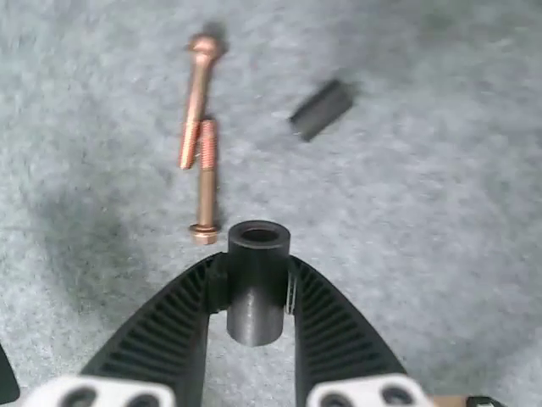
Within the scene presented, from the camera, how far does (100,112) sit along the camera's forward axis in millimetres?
232

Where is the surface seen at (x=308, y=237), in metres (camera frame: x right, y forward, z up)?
(0.019, 0.242, -0.022)

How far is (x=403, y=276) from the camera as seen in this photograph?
243 mm

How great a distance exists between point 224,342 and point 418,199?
0.164 m

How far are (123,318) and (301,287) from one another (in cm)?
20.6

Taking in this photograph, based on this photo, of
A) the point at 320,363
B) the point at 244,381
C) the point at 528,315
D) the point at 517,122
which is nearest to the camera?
the point at 320,363

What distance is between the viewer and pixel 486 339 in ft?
0.820

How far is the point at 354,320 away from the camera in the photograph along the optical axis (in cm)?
9.7

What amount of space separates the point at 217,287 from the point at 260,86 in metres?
0.138

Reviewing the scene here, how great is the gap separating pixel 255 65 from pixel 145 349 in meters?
0.171

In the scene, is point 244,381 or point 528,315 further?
point 244,381

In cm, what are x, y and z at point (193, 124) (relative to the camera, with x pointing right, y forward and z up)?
(-4.9, 21.9, 4.6)

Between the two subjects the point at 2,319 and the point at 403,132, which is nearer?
the point at 403,132

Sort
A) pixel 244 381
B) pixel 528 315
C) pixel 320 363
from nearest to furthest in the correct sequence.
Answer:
pixel 320 363 → pixel 528 315 → pixel 244 381

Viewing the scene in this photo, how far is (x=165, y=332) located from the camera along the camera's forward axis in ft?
0.300

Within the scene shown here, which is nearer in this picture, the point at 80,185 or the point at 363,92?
the point at 363,92

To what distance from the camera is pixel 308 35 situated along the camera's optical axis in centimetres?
20.7

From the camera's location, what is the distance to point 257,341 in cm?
12.3

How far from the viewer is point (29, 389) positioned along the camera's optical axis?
30.1cm

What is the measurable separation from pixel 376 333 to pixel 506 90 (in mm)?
176

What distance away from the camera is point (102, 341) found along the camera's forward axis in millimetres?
281

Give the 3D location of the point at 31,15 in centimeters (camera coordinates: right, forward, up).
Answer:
(-14.3, 21.9, 10.9)

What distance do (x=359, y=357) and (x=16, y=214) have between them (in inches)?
10.34
